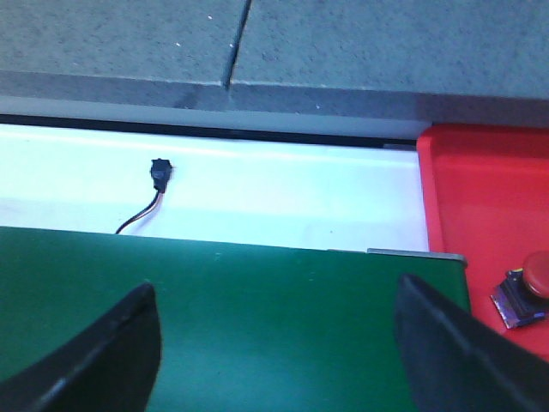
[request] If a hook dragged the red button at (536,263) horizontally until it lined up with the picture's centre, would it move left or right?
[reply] left
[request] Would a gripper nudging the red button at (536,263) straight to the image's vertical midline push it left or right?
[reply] left
